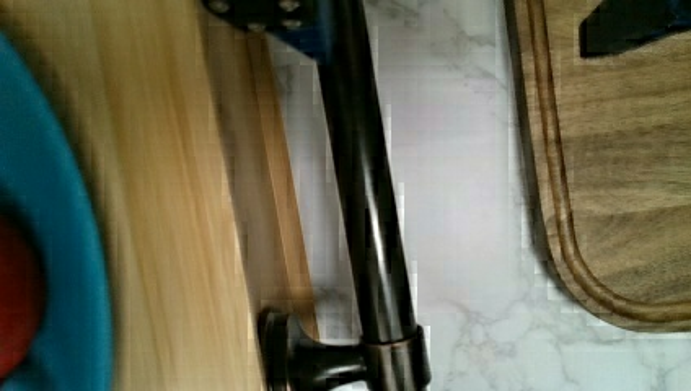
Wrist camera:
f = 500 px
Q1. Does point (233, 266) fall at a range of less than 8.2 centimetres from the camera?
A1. no

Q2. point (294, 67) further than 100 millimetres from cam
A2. yes

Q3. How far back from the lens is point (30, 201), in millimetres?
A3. around 135 millimetres

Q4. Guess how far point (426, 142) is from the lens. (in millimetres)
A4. around 274 millimetres

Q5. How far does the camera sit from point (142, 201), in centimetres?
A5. around 14.9 centimetres

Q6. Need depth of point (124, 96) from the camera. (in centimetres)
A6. around 14.8 centimetres

